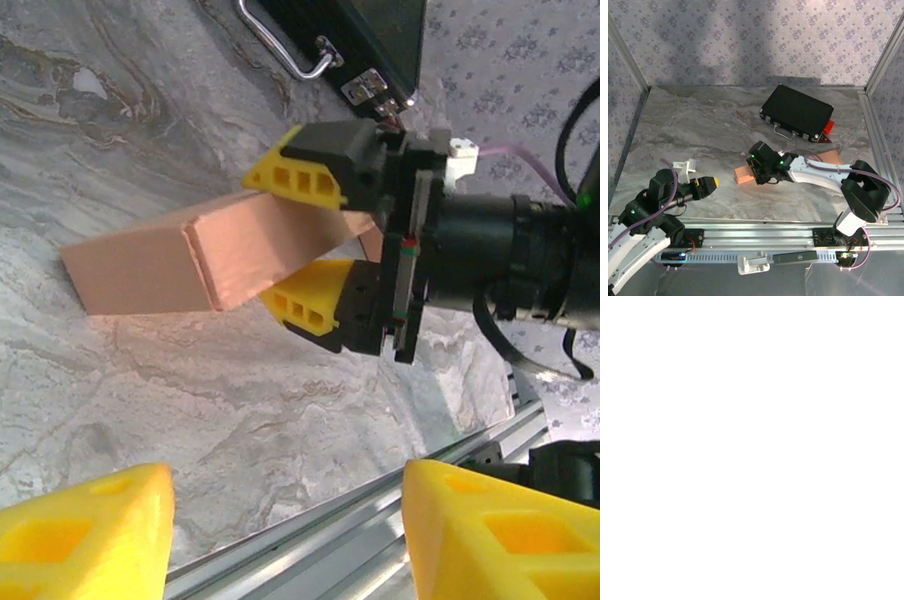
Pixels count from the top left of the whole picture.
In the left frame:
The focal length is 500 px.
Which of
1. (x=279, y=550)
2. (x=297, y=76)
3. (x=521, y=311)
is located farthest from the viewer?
(x=297, y=76)

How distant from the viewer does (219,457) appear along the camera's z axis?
1.027 feet

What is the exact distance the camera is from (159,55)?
1.141 feet

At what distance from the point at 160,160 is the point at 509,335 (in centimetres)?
66.0

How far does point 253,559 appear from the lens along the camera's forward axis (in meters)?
0.32

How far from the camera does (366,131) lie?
23.7 cm

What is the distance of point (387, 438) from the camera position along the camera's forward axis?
17.90 inches

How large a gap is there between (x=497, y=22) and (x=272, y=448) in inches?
31.44

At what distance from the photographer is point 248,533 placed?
1.038 feet

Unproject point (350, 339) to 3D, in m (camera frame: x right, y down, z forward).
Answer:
(0.025, 0.020, 0.252)

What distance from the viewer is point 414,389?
50.6cm

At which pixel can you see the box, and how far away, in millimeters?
(160,256), 212 millimeters

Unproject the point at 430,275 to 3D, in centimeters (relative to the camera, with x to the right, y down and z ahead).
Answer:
(5.9, -1.1, 22.8)

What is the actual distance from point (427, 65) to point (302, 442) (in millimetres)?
620

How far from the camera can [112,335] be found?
0.28 metres

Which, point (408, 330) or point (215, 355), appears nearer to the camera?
point (408, 330)

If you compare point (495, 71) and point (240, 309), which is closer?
point (240, 309)

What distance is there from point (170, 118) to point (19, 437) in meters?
0.23
